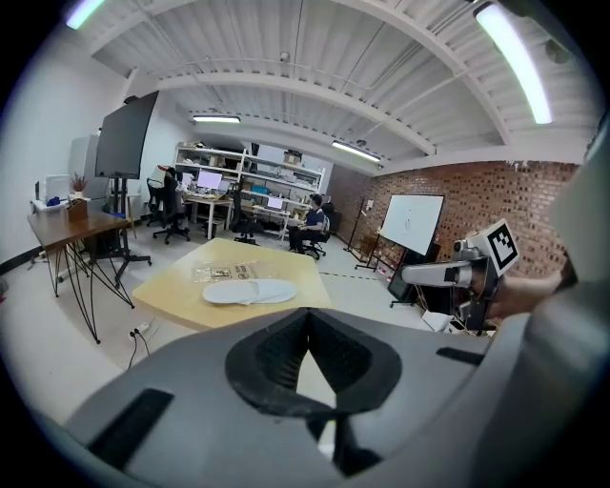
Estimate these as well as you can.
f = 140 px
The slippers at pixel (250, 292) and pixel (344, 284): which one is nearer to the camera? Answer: The slippers at pixel (250, 292).
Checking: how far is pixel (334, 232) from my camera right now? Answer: 20.2 ft.
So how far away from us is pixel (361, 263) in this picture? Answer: 11.3 ft.
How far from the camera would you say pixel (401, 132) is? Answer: 6.3 ft.
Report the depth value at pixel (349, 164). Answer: 12.5 ft.
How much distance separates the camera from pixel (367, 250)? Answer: 11.6 ft.
